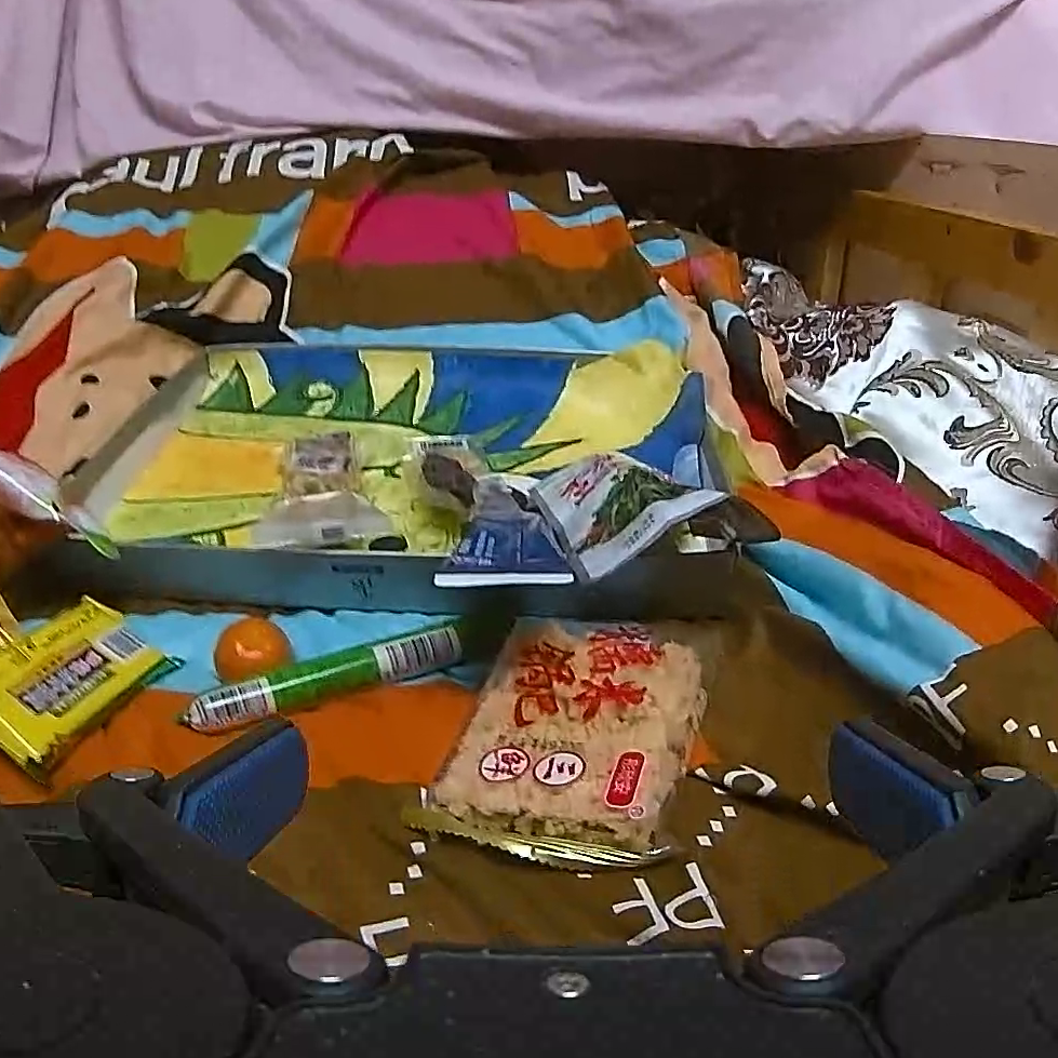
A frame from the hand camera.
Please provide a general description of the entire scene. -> A gripper with two jaws faces a bed covered by a colourful blanket with cartoon figures and lettering. Several packaged snacks and a small round object lie on the blanket, and a shallow box holding further packets stands behind them. Draped fabric hangs across the background, and a patterned satin textile lies to the right.
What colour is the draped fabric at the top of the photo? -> The draped fabric is pale pink.
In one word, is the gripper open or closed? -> Open
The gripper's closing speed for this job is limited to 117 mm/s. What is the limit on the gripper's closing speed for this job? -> 117 mm/s
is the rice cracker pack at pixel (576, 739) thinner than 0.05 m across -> no
